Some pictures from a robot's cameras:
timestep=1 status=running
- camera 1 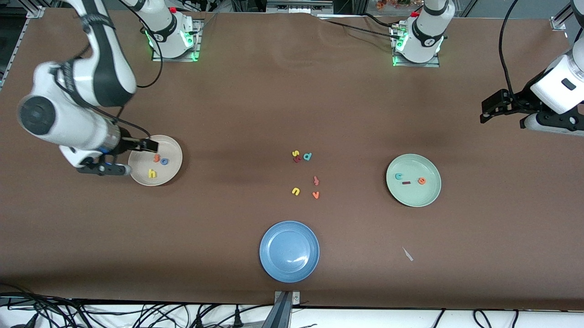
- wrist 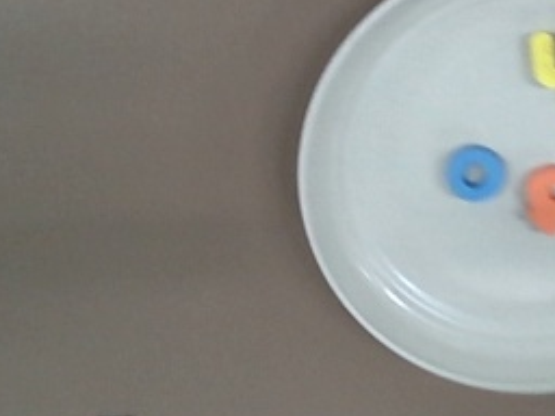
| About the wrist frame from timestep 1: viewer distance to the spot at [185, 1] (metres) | 0.36 |
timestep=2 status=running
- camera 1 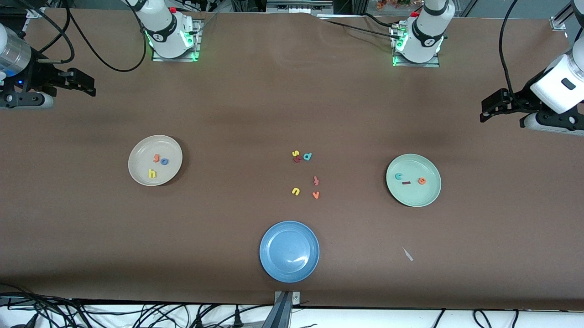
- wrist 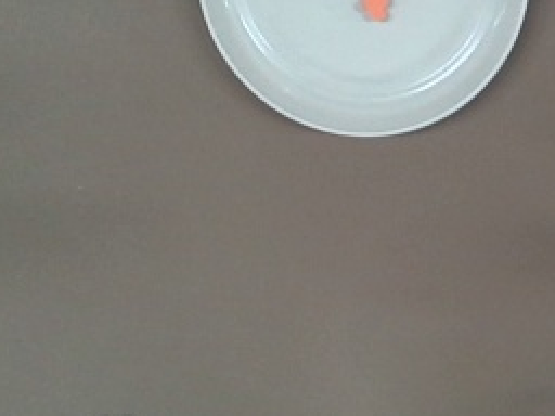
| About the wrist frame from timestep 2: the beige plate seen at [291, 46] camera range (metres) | 0.53 |
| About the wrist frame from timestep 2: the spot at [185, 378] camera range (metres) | 0.64 |
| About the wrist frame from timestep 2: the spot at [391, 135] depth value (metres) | 0.55 |
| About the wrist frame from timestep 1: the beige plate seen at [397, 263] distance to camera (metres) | 0.38 |
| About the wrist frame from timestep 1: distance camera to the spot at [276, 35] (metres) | 0.36 |
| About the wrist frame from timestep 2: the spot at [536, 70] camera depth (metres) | 0.52 |
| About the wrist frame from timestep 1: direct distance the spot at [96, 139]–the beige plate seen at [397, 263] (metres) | 0.15 |
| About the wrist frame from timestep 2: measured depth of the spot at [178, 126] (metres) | 0.57 |
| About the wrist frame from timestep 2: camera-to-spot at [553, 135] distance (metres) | 0.53 |
